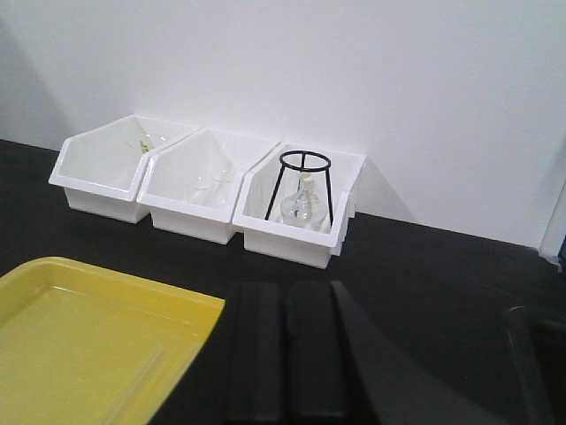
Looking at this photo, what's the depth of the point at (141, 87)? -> 84.7 cm.
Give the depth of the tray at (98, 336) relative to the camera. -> 48.6 cm.
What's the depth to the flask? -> 69.0 cm.
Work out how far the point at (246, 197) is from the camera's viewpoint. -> 63.6 cm.
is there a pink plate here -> No.
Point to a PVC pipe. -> No PVC pipe in view, so I can't say.
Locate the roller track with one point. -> No roller track in view, so I can't say.
